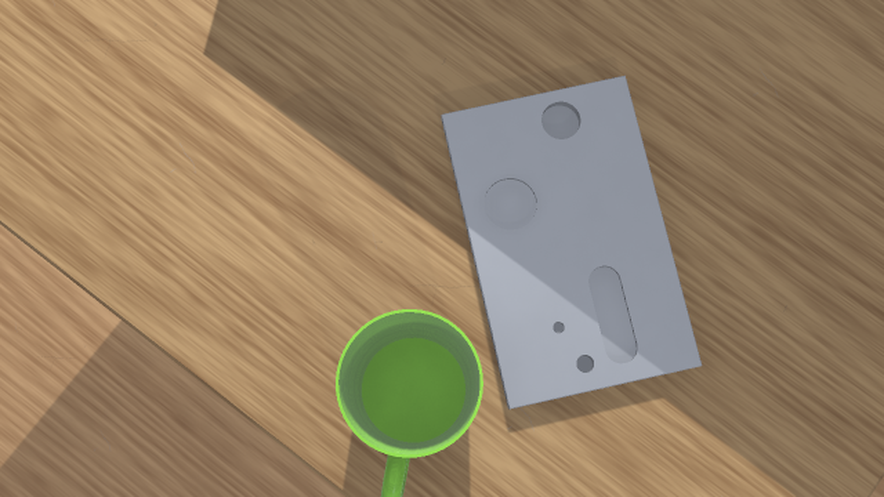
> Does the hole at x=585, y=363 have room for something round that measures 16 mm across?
no
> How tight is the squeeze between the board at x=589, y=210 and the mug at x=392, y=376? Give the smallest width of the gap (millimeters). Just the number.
18
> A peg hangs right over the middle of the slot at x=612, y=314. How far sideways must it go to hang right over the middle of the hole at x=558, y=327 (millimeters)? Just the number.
32
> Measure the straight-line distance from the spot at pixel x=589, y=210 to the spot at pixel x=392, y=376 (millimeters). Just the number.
147
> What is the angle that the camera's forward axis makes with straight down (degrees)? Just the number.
10
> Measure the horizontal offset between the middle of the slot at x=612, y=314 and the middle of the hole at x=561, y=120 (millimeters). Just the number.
117
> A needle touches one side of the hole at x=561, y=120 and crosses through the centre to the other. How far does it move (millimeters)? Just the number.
23
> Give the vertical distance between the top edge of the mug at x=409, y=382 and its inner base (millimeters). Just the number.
88
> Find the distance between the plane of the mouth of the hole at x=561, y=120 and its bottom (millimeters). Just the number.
7
